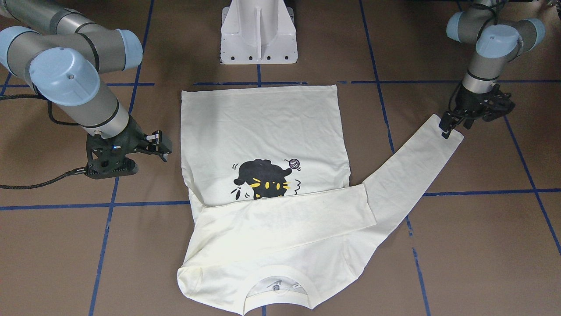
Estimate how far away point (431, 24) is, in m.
1.15
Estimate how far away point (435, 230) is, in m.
0.82
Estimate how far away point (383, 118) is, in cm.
96.8
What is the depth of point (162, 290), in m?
0.73
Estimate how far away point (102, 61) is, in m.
0.55
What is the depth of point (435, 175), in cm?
88.7
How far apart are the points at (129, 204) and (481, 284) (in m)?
0.94
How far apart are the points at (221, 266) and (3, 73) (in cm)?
93.5
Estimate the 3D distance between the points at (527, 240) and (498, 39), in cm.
53.8
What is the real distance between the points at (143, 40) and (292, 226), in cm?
82.4
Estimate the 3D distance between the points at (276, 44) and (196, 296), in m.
0.82
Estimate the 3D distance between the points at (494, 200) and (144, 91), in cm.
110.0
